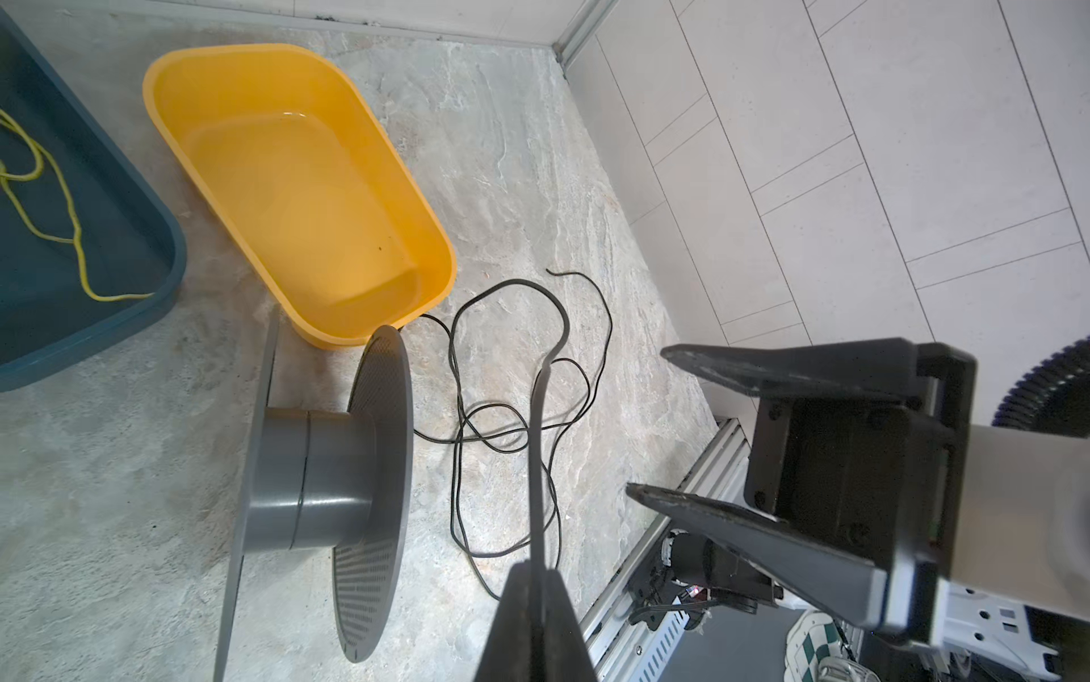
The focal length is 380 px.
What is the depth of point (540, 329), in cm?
51.7
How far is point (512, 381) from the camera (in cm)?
47.4
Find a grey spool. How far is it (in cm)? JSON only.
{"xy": [327, 477], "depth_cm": 21.8}
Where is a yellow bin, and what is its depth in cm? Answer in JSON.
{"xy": [267, 124], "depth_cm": 36.7}
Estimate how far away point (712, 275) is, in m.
0.696
